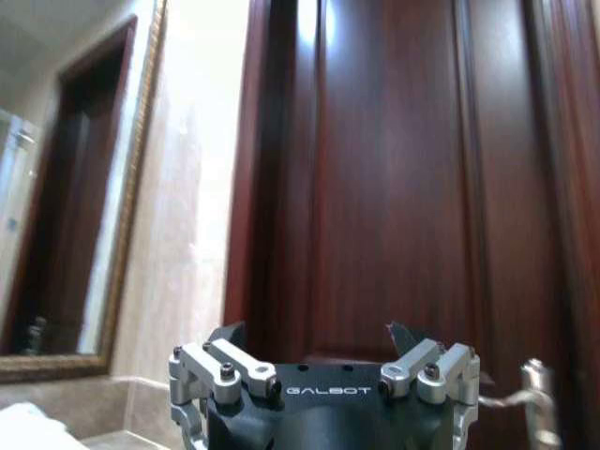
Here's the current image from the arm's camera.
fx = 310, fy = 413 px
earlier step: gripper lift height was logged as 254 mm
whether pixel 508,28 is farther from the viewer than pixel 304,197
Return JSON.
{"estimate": false}
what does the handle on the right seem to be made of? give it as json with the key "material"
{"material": "metal"}
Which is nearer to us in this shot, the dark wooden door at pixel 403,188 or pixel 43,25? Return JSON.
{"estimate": "dark wooden door at pixel 403,188"}
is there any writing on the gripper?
yes, there is
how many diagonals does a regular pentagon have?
a regular pentagon has five diagonals.
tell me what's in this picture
a black and silver robot gripper is in front of a tall dark wooden door, with a framed mirror on the tiled wall to the left.
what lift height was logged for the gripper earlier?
254 mm
